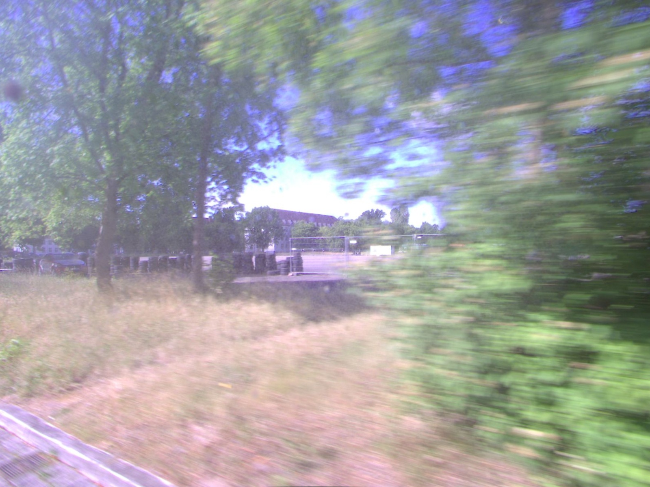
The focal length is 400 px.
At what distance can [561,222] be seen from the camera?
194 centimetres

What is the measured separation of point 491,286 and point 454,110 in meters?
1.13

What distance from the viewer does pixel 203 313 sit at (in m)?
6.76

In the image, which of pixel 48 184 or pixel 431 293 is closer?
pixel 431 293

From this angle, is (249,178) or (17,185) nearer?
(17,185)

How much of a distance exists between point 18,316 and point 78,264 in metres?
18.8

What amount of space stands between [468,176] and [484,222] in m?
0.31

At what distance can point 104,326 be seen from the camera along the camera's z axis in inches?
236

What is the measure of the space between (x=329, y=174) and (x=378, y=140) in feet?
2.79

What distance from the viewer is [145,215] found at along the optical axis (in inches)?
500

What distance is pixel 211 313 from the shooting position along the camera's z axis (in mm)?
6833

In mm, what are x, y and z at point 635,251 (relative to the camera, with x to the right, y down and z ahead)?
(1822, 45, 2399)

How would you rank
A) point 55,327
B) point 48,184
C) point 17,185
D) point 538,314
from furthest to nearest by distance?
point 17,185
point 48,184
point 55,327
point 538,314

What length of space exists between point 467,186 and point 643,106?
3.47 ft

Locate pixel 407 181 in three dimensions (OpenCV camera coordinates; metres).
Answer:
(0.55, -0.39, 2.67)

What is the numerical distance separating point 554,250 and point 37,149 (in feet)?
25.6

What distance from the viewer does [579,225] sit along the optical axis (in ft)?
6.82

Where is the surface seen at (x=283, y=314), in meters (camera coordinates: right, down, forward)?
(-0.69, 1.14, 6.60)

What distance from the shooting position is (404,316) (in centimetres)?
579

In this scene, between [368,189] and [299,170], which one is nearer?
[299,170]

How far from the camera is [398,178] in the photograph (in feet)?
9.93

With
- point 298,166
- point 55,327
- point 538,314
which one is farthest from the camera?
point 55,327

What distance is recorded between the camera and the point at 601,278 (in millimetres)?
2404
